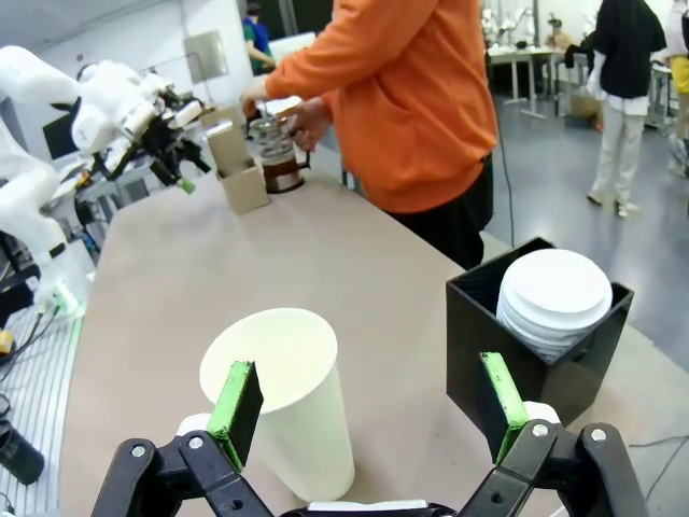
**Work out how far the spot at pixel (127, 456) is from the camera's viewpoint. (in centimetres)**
approx. 8.1 cm

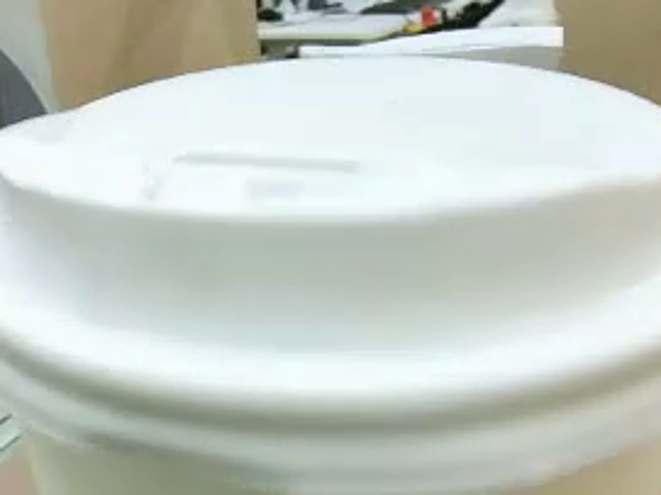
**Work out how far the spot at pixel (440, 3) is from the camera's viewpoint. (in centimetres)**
approx. 272.2 cm

